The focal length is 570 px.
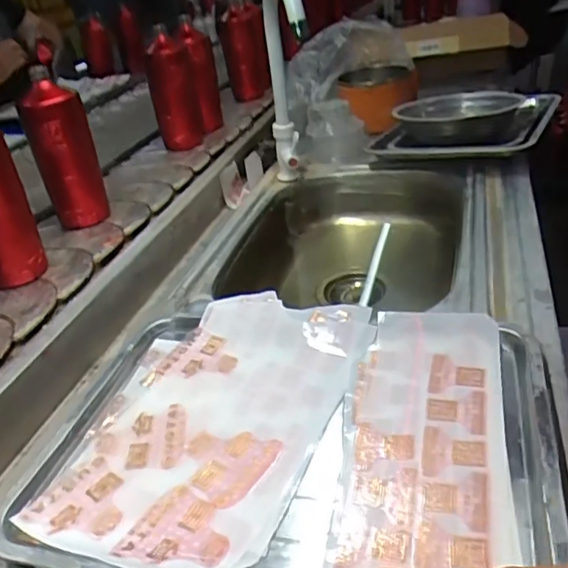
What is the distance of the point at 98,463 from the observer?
0.457 meters

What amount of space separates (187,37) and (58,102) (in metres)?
0.421

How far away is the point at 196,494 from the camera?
1.376ft

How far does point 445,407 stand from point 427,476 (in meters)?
0.069

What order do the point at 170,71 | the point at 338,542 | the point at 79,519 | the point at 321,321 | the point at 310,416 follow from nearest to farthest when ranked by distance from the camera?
1. the point at 338,542
2. the point at 79,519
3. the point at 310,416
4. the point at 321,321
5. the point at 170,71

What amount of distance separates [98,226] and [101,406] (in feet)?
1.231

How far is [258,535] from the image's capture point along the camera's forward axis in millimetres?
379

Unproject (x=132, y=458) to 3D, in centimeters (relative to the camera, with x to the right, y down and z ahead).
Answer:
(-12.2, 14.1, 45.8)

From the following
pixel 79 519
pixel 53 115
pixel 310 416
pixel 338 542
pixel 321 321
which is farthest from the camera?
pixel 53 115

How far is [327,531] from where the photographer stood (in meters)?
0.374

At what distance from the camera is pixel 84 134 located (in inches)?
30.63

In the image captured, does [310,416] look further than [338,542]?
Yes

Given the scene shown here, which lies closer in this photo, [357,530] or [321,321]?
[357,530]

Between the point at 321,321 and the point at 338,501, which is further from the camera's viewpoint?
the point at 321,321

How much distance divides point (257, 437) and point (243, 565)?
114mm

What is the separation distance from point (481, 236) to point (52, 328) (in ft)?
1.649

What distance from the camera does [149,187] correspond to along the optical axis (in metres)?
0.908

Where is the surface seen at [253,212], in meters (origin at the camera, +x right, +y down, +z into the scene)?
(-0.045, -0.105, 0.831)

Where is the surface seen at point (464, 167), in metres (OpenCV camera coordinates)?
(0.273, -0.177, 0.858)

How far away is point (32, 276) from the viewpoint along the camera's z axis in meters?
0.699

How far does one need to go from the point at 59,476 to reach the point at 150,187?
1.815 ft

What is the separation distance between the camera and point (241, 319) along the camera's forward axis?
1.910ft

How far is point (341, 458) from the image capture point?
0.425 m
